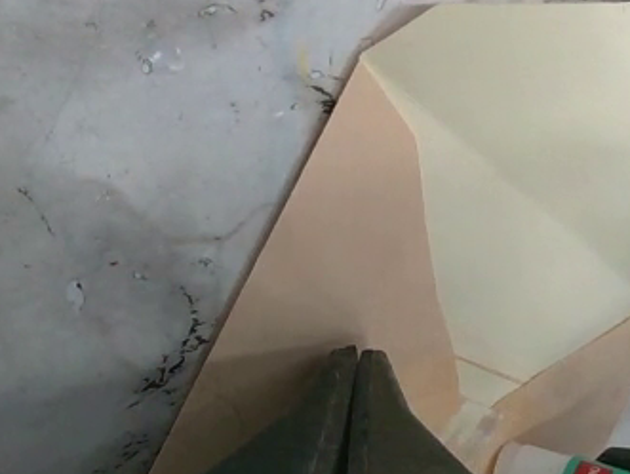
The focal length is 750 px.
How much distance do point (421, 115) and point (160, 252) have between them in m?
0.057

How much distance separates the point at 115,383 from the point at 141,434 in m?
0.012

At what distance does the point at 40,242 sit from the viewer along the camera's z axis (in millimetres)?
110

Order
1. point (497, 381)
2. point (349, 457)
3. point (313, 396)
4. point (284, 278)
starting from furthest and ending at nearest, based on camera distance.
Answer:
point (497, 381) → point (284, 278) → point (313, 396) → point (349, 457)

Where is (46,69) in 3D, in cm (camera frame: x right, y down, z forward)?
(-3.6, -2.2, 10.4)

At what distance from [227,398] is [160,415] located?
13mm

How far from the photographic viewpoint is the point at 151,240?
120 mm

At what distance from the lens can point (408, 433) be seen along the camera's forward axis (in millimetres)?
97

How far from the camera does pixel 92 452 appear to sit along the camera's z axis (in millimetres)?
125

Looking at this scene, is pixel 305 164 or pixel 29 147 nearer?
pixel 29 147

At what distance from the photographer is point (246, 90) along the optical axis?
123 mm

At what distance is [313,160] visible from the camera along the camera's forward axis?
0.134m

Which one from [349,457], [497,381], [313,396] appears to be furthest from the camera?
[497,381]

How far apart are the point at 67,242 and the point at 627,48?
0.448 ft

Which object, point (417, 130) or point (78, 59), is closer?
point (78, 59)

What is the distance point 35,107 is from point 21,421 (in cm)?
4.7

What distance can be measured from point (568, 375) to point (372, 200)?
9.8cm

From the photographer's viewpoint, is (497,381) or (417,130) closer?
(417,130)

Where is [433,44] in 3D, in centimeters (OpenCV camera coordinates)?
(2.3, -3.7, 14.2)

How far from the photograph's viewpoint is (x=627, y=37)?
0.175 meters

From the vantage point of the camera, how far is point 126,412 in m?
0.126

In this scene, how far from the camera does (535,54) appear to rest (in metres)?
0.159

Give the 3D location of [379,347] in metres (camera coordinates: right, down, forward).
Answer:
(0.014, 0.023, 0.156)
